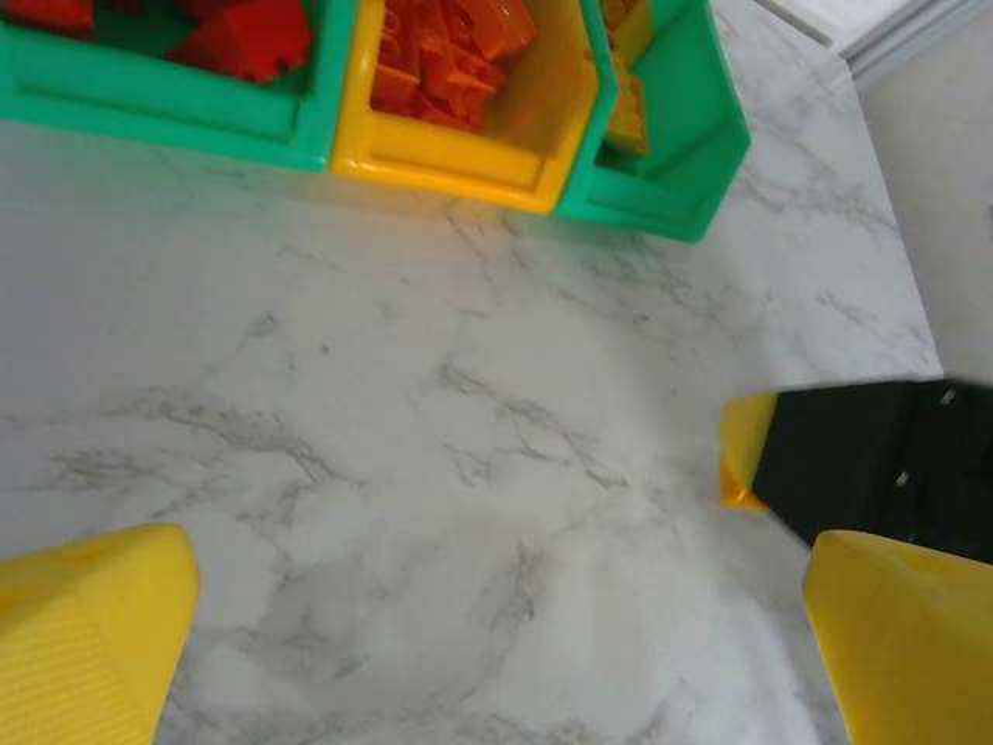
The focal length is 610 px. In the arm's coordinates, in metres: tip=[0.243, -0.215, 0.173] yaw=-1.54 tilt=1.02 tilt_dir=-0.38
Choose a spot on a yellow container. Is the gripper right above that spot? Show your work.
Yellow container: at (515, 163)
Going straight down, the gripper lands at: (260, 583)
Offset right in the picture ≈ 0.081 m
Offset up in the picture ≈ 0.197 m
Picture right, in the arm's axes = (cos(yaw), sin(yaw)) = (cos(-1.54), sin(-1.54)) = (0.031, -1.000)
Picture up, in the arm's axes = (-sin(yaw), cos(yaw)) = (1.000, 0.031)
Move = offset right * picture right + offset up * picture up = 0.081 * (0.031, -1.000) + 0.197 * (1.000, 0.031) = (0.200, -0.075) m
Target = tip + move = (0.243, -0.215) + (0.200, -0.075) = (0.443, -0.290) m
Distance to move = sqrt(0.200^2 + (-0.075)^2) = 0.214 m
Lined up (within 0.02 m)? 0.214 >= 0.02, so no
